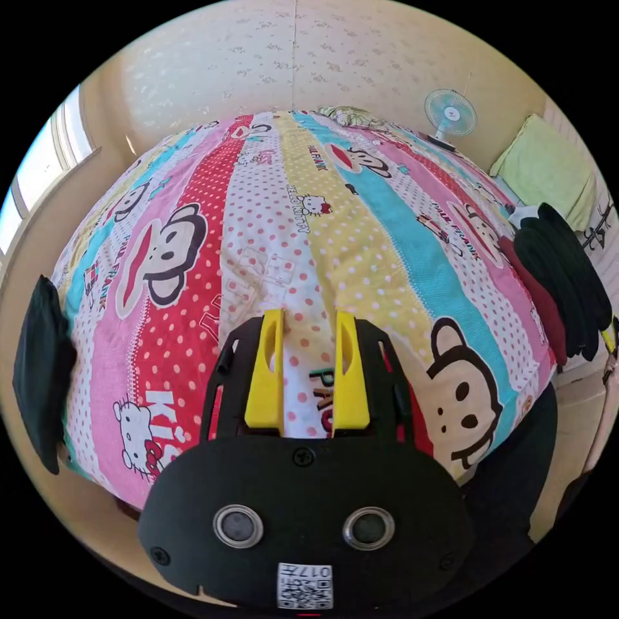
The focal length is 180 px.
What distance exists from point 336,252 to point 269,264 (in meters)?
0.081

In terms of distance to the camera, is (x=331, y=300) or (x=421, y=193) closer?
(x=331, y=300)

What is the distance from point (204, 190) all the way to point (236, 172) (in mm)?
87

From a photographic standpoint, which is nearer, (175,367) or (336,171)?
(175,367)

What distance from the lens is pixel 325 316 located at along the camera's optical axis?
17.7 cm

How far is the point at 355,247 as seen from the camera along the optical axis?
0.722ft

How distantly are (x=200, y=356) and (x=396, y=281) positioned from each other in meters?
0.228

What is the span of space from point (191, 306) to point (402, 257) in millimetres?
267

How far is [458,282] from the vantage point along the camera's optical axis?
221 mm

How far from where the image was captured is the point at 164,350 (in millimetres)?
147

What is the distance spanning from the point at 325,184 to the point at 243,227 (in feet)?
0.613

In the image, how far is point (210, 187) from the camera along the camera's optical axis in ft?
0.898

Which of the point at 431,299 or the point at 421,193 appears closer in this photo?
the point at 431,299

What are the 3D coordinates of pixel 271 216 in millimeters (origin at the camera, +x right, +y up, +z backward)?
(-59, 143, -233)

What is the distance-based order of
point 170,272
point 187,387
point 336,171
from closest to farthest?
point 187,387
point 170,272
point 336,171

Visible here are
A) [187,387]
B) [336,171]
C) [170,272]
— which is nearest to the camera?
[187,387]

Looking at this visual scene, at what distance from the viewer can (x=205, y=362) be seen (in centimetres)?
14.7

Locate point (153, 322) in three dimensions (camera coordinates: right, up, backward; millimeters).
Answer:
(-185, -6, -161)

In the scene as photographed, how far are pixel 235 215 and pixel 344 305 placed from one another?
0.213 m

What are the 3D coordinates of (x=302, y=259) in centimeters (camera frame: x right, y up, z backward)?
(-1.3, 6.7, -20.4)

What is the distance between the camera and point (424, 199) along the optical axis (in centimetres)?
32.5

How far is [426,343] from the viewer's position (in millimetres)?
173

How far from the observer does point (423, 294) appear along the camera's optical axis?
20.1 centimetres
